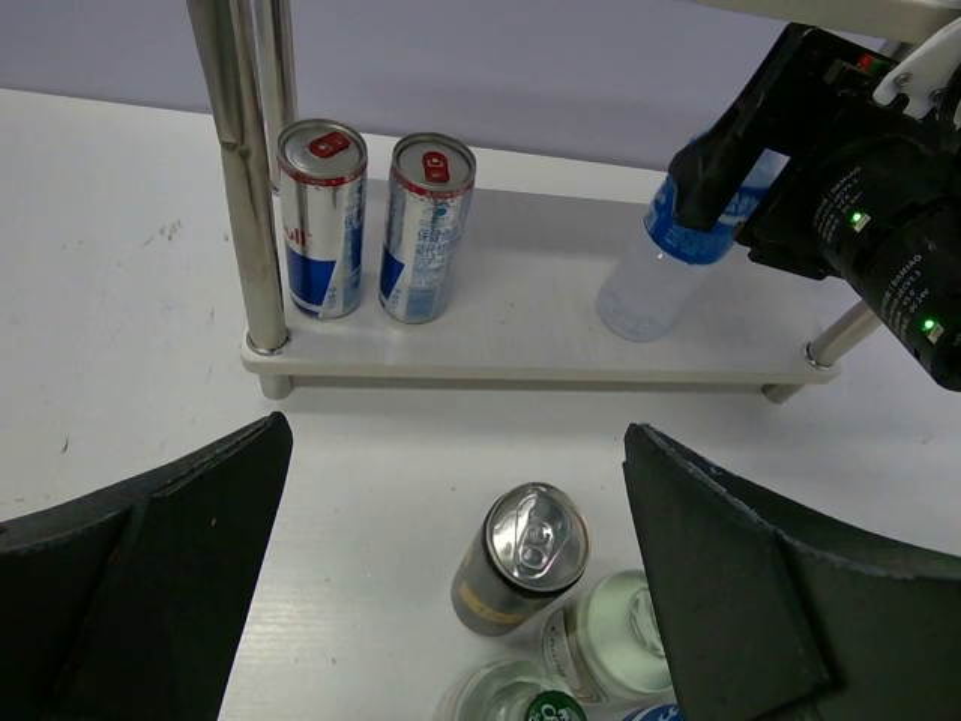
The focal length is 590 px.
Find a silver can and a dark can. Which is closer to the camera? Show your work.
Silver can: pixel (322, 156), depth ≈ 33.7 cm
Dark can: pixel (529, 552), depth ≈ 28.8 cm
Comparison: 28.8 < 33.7
Answer: dark can
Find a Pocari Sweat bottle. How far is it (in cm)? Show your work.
Position in the image: (665, 263)
Edges: (648, 212), (720, 258)
Apparent size = √((720 − 648)² + (258 − 212)²) = 85 px
True size ≈ 6.0 cm
Depth = focal length × true size / apparent size = 590 × 6.0 / 85 = 41.6 cm
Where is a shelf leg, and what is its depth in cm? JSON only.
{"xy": [859, 322], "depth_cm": 47.0}
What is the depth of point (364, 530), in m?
0.420
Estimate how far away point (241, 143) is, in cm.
27.3
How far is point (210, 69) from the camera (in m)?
0.243
